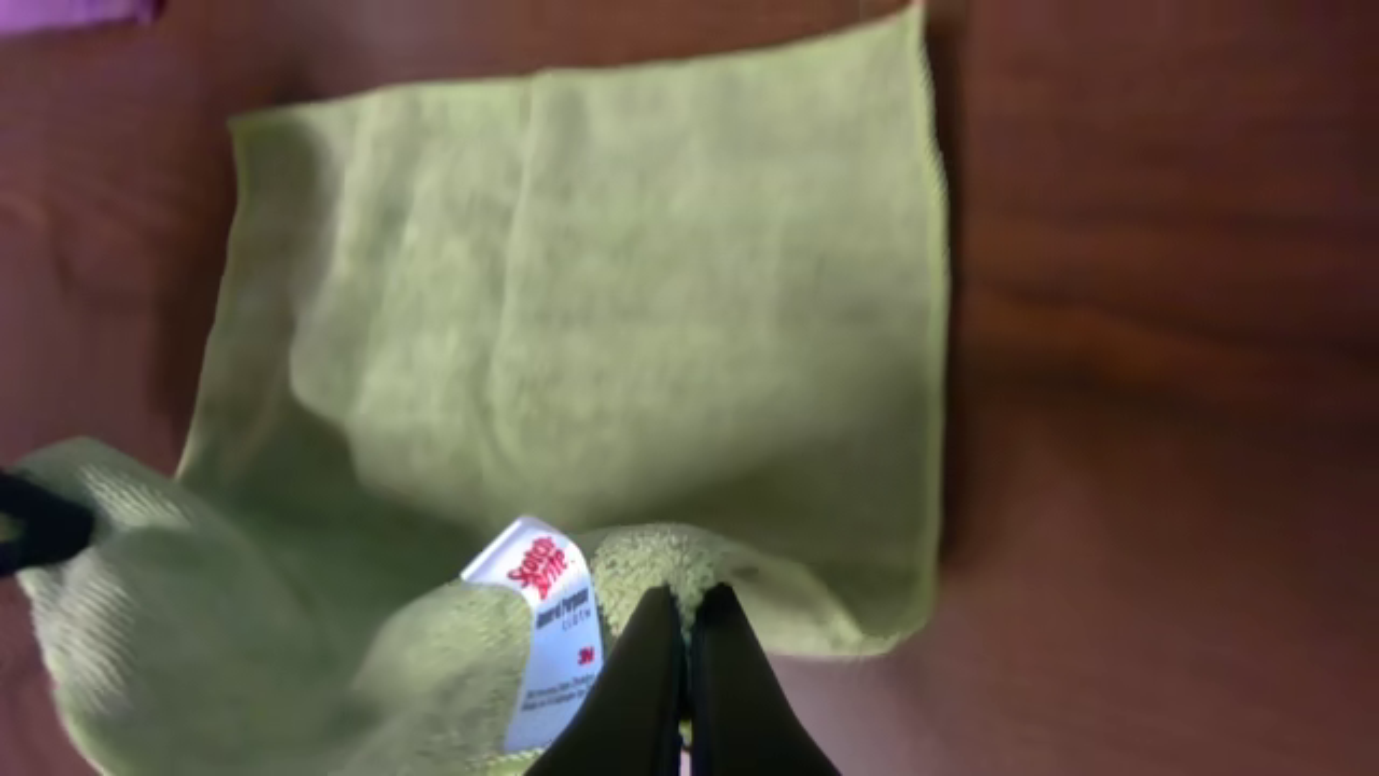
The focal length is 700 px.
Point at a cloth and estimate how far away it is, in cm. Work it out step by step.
Pixel: (582, 313)
Edges: (56, 489), (942, 356)
Span in the image = √((942 − 56)² + (489 − 356)²) = 896 px
Physical span ≈ 27.4 cm
Depth = focal length × physical span ÷ span in the image = 700 × 27.4 ÷ 896 = 21.4 cm
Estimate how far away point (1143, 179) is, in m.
0.18
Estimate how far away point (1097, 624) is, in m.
0.17
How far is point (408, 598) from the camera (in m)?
0.23
